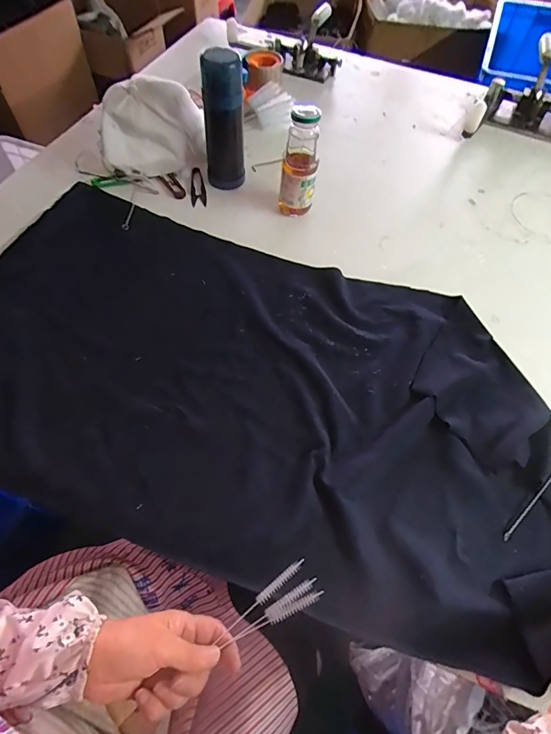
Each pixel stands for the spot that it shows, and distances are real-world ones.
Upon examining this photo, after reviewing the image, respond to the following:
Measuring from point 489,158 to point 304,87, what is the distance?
0.443 meters

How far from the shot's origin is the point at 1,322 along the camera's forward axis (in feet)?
1.830

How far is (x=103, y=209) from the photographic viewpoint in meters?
0.667

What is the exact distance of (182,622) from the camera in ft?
1.180

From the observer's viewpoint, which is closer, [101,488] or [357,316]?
[101,488]

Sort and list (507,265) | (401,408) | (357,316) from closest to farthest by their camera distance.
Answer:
(401,408)
(357,316)
(507,265)

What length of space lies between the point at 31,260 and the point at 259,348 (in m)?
0.388

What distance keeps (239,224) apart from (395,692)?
0.978m

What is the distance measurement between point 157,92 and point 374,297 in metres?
0.498

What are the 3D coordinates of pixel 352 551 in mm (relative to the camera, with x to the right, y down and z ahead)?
(84, 202, 431)

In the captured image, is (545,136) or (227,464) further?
(545,136)

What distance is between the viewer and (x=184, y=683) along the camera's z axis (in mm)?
335

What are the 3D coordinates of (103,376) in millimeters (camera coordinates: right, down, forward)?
(-229, 12, 525)

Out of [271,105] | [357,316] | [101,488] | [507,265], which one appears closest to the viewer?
[101,488]

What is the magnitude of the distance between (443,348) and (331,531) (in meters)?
0.306

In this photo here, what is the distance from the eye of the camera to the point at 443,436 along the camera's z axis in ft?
1.638

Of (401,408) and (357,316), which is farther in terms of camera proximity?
(357,316)

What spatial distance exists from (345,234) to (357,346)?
0.728ft

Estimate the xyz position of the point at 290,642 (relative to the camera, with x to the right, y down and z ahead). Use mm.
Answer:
(36, 661, 947)

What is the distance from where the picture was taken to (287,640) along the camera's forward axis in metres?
0.948

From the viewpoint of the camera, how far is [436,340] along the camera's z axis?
58.0cm

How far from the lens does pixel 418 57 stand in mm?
1491

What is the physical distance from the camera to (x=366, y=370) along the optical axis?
550 millimetres
